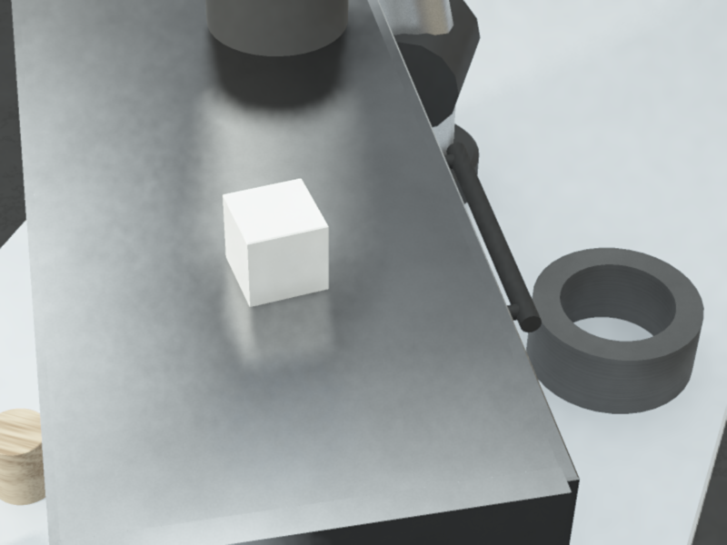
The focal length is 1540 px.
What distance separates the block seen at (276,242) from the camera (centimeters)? 62.9 cm
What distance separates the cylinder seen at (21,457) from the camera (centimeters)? 90.3 cm
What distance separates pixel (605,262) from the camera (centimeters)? 103.8 cm
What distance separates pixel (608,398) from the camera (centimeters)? 98.8 cm
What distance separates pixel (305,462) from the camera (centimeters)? 58.0 cm
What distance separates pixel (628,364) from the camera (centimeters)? 96.8 cm
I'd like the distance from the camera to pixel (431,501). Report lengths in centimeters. 56.6 cm
